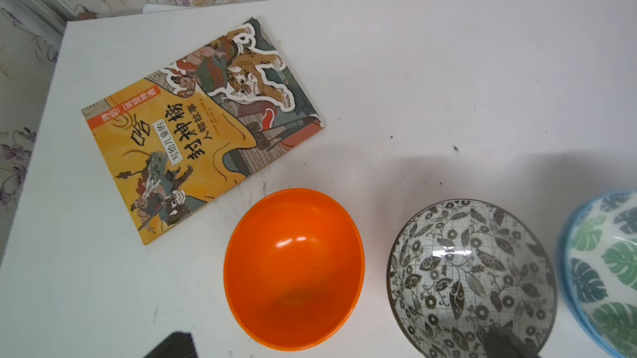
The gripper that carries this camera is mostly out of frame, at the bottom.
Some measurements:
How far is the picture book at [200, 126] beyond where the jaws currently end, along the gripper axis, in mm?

283

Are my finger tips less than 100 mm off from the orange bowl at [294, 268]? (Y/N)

N

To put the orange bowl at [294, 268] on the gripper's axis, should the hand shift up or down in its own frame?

down

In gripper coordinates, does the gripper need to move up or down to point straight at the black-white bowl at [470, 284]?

down

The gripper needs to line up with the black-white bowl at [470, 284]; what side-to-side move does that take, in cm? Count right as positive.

11.3

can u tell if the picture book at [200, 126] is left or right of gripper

left

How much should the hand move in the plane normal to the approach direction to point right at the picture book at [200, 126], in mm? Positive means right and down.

[-163, 34]

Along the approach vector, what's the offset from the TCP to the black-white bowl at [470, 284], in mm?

136

